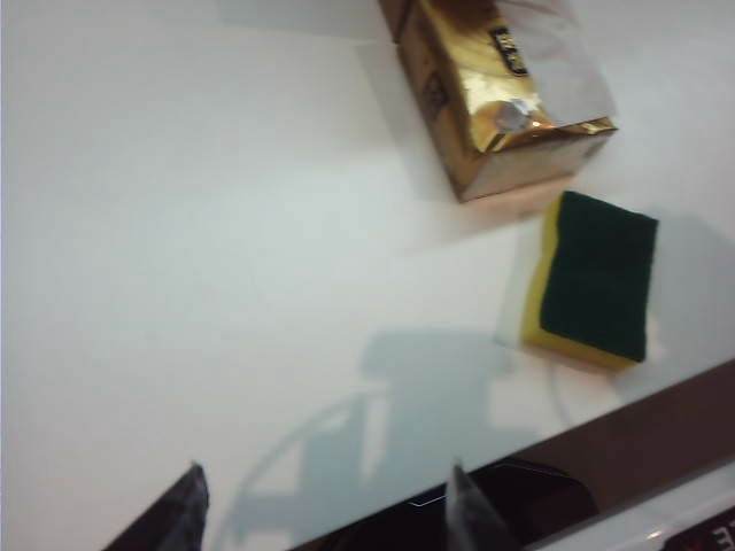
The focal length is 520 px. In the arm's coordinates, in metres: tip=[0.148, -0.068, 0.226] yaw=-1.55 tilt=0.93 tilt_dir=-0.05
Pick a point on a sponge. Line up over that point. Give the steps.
Sponge: at (588, 295)
Spot straight below the gripper: (315, 501)
Offset right in the picture ≈ 0.161 m
Offset up in the picture ≈ 0.123 m
Picture right, in the arm's axes = (cos(yaw), sin(yaw)) = (cos(-1.55), sin(-1.55)) = (0.021, -1.000)
Picture up, in the arm's axes = (-sin(yaw), cos(yaw)) = (1.000, 0.021)
Move = offset right × picture right + offset up × picture up = 0.161 × (0.021, -1.000) + 0.123 × (1.000, 0.021) = (0.126, -0.158) m
Goal = tip + move = (0.148, -0.068) + (0.126, -0.158) = (0.274, -0.226) m
Length of the move = √(0.126² + (-0.158)²) = 0.202 m
Lined up before moving (within 0.02 m)? 0.202 ≥ 0.02, so no
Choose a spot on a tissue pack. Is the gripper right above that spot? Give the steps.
Tissue pack: at (498, 140)
Spot straight below the gripper: (315, 501)
Offset right in the picture ≈ 0.096 m
Offset up in the picture ≈ 0.205 m
Picture right, in the arm's axes = (cos(yaw), sin(yaw)) = (cos(-1.55), sin(-1.55)) = (0.021, -1.000)
Picture up, in the arm's axes = (-sin(yaw), cos(yaw)) = (1.000, 0.021)
Move = offset right × picture right + offset up × picture up = 0.096 × (0.021, -1.000) + 0.205 × (1.000, 0.021) = (0.207, -0.092) m
Goal = tip + move = (0.148, -0.068) + (0.207, -0.092) = (0.355, -0.160) m
Length of the move = √(0.207² + (-0.092)²) = 0.227 m
Lined up (within 0.02 m)? 0.227 ≥ 0.02, so no
